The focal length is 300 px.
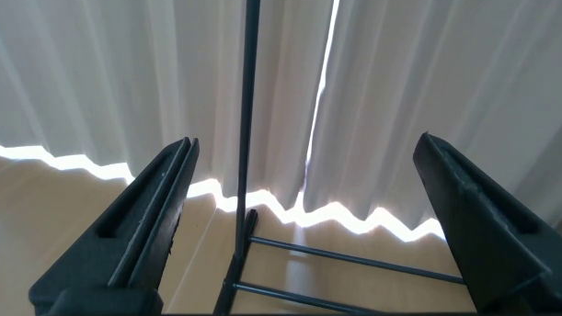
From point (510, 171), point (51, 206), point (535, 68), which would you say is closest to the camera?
point (535, 68)

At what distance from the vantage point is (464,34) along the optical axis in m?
0.674

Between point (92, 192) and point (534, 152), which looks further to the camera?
point (92, 192)

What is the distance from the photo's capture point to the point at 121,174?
1.106 m

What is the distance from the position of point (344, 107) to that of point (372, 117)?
0.263 feet

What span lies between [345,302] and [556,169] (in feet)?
2.226

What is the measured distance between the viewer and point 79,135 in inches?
41.05

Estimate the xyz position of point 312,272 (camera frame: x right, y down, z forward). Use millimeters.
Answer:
(88, 329, 861)

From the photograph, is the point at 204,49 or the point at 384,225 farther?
the point at 384,225

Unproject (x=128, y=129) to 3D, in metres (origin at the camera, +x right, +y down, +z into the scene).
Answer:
(-0.499, -0.093, 0.967)

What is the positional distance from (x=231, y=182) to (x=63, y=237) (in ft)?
1.721

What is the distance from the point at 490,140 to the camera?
808 millimetres

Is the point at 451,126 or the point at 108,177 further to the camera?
the point at 108,177

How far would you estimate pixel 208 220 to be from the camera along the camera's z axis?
0.972 m

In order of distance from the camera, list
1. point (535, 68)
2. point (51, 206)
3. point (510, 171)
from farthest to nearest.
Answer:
point (51, 206) > point (510, 171) > point (535, 68)

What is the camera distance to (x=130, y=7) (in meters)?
0.773

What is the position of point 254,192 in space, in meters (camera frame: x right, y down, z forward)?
(-0.097, 0.119, 1.061)

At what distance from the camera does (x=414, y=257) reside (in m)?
0.928

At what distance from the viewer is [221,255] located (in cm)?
87.6

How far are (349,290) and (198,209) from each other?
537 millimetres

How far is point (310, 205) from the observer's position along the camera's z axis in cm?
100.5

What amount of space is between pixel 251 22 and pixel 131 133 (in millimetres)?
683

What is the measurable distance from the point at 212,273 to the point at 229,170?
12.59 inches
